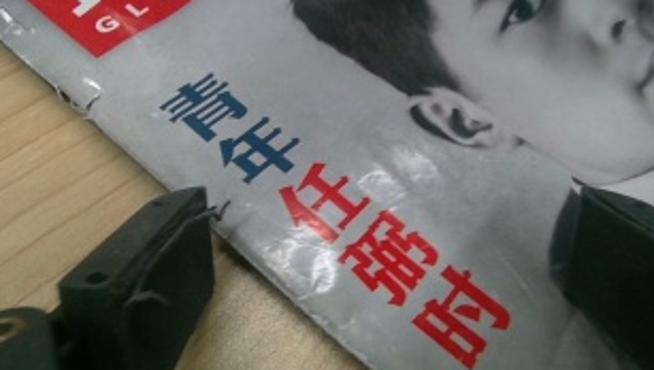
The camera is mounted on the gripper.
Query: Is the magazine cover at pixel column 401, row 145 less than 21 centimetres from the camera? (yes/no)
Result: yes
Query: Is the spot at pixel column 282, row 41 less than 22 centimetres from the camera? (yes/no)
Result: yes
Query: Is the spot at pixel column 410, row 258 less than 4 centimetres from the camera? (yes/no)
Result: no
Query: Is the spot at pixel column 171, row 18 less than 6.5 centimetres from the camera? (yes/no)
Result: no
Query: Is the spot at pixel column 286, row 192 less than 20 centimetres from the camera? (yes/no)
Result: yes
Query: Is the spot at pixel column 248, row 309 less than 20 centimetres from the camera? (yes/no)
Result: yes
